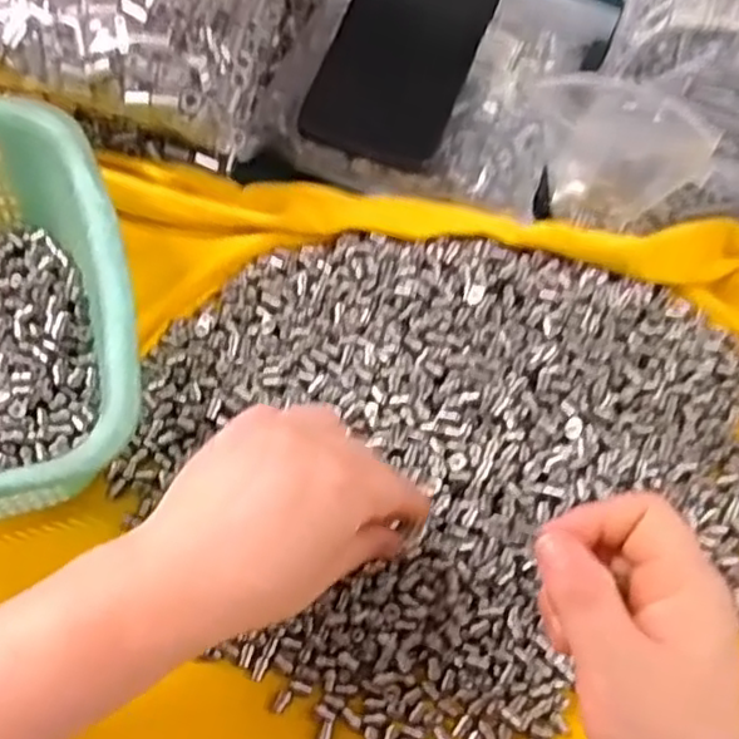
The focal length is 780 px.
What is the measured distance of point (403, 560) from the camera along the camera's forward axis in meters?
0.36

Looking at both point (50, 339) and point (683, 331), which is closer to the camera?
point (50, 339)

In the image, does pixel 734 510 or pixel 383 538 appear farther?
pixel 734 510

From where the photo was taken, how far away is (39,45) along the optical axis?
407 mm

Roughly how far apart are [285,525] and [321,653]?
0.10m

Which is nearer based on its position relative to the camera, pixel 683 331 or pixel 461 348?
pixel 461 348

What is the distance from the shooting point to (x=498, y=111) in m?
0.50

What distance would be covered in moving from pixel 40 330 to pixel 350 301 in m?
0.16

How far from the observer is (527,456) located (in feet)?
1.27

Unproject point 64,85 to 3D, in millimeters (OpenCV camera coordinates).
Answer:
(-155, -138, 417)

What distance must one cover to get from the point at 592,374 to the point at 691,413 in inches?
2.47

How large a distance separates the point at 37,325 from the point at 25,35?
0.448ft

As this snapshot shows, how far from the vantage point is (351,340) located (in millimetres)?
413

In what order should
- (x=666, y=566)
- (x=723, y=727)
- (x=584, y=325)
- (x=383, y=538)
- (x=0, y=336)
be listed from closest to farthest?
(x=723, y=727)
(x=666, y=566)
(x=383, y=538)
(x=0, y=336)
(x=584, y=325)

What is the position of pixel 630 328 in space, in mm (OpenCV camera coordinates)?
(139, -18, 450)

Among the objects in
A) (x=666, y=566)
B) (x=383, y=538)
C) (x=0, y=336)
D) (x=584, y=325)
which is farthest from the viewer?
(x=584, y=325)

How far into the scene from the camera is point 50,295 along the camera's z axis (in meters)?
0.41

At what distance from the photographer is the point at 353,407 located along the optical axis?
39.0cm

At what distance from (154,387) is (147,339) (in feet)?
0.11

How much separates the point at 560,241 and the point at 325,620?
0.796 feet

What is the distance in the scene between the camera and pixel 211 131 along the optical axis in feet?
1.35

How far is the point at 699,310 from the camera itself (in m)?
0.47

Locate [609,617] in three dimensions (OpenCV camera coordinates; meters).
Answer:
(0.079, 0.083, 0.255)
